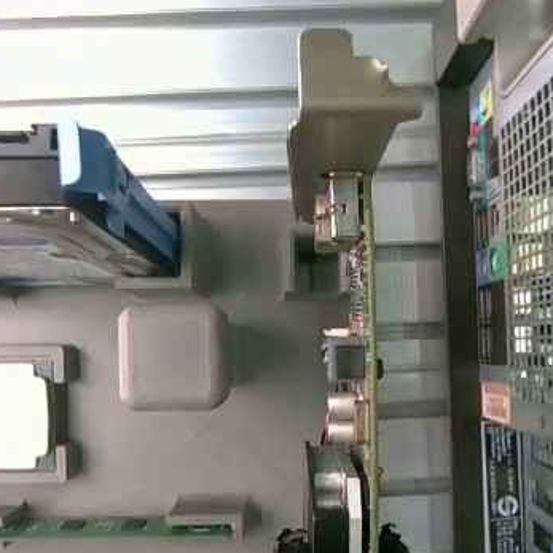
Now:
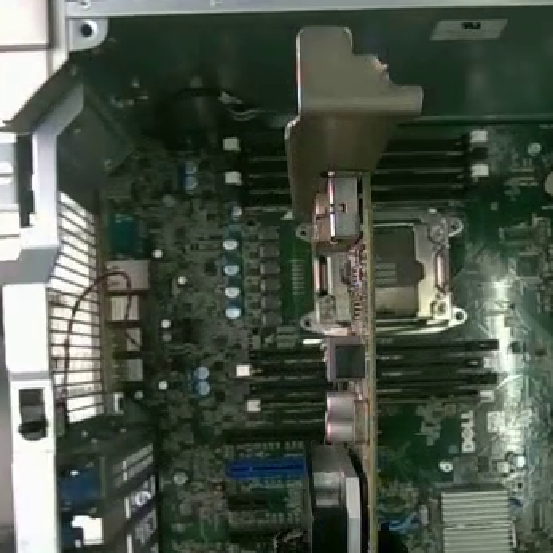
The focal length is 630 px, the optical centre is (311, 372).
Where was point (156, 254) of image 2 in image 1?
hidden
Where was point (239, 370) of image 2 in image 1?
out of view
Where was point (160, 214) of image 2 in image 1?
hidden
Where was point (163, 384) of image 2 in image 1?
hidden
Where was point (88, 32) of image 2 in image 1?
out of view
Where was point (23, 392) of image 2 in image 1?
out of view
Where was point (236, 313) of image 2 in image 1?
out of view
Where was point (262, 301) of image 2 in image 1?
out of view
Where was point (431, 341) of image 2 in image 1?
out of view
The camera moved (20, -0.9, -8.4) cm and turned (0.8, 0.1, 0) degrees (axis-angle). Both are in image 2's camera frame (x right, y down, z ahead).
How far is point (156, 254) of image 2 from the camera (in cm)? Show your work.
Match in image 1: hidden, so can't triangulate
Depth ≈ 37.4 cm
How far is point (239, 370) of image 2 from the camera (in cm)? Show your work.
Match in image 1: out of view, so can't triangulate
Depth ≈ 37.0 cm
